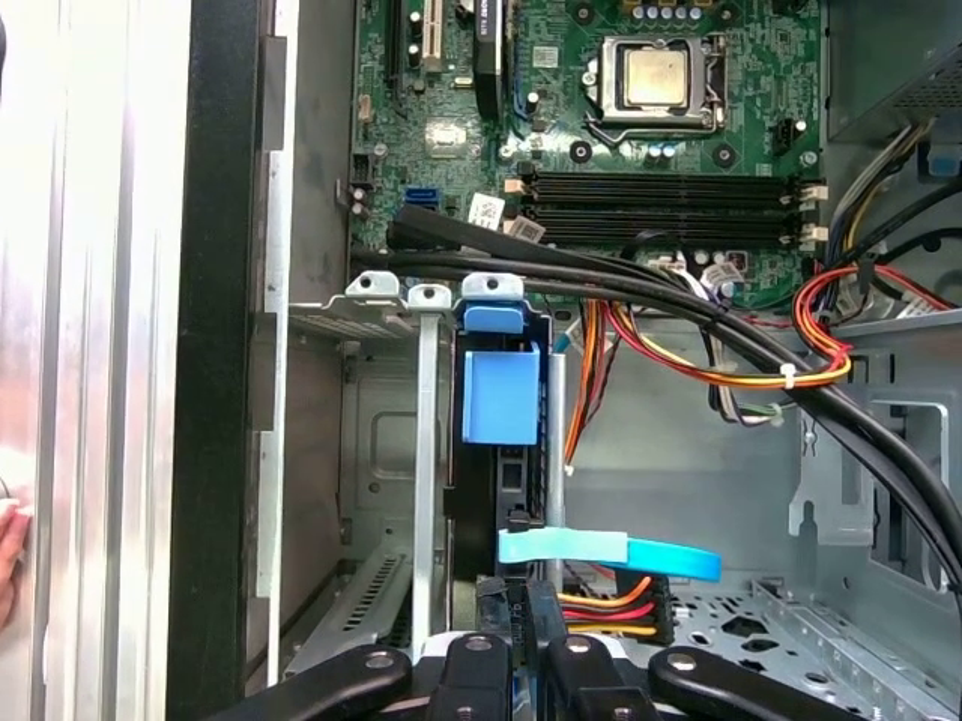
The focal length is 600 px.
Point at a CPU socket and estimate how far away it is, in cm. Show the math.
Pixel: (650, 86)
Edges: (585, 91), (725, 86)
Span in the image = sqrt((725 - 585)**2 + (91 - 86)**2) = 140 px
Actual span ~ 7.3 cm
Depth = focal length * actual span / span in the image = 600 * 7.3 / 140 = 31.3 cm
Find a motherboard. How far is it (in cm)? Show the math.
Pixel: (650, 131)
Edges: (353, 153), (819, 153)
Span in the image = 819 - 353 = 466 px
Actual span ~ 24.4 cm
Depth = focal length * actual span / span in the image = 600 * 24.4 / 466 = 31.4 cm
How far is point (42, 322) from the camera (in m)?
0.330
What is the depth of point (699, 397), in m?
0.322
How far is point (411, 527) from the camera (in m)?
0.317
